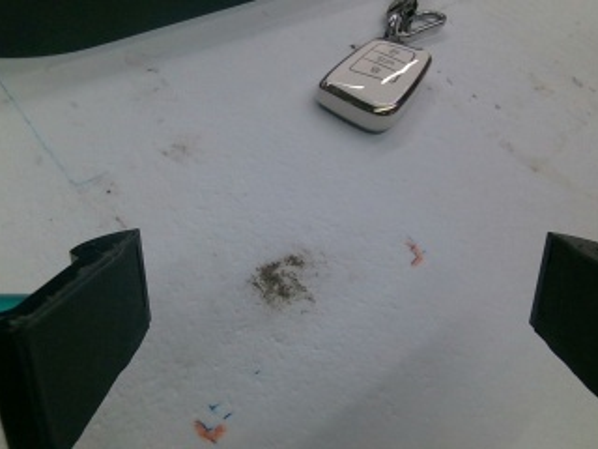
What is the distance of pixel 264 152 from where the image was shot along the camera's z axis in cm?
18.2

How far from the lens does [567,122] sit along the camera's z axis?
231 mm

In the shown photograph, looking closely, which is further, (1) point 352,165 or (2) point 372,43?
(2) point 372,43

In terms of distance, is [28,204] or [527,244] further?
[527,244]

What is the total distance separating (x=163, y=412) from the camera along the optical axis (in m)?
0.120

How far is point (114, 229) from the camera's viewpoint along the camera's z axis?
150 mm

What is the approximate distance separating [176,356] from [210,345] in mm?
11

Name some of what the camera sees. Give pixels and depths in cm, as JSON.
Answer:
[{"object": "silver key fob", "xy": [374, 83], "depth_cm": 19.6}]

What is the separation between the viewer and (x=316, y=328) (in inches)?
5.56

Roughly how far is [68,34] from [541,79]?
26.8cm

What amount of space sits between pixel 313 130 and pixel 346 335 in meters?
0.100

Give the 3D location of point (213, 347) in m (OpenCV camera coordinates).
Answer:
(-0.028, 0.040, 0.133)

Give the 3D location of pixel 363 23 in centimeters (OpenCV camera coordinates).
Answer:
(4.1, -12.7, 25.5)

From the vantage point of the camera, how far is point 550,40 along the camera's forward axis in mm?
282

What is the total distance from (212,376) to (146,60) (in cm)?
15.9

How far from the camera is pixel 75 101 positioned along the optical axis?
181 mm

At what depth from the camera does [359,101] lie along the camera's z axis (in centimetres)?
18.9

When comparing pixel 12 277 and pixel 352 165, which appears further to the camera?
pixel 352 165
